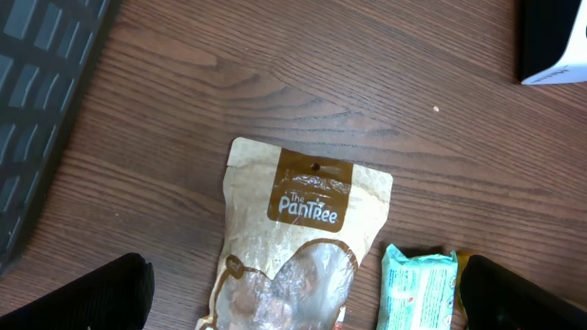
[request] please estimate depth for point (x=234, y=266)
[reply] About 271 millimeters.
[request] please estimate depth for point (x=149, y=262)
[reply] About 287 millimeters.
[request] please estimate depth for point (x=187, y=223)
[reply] About 289 millimeters.
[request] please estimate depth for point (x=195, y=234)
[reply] About 290 millimeters.
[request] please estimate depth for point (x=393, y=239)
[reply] About 313 millimeters.
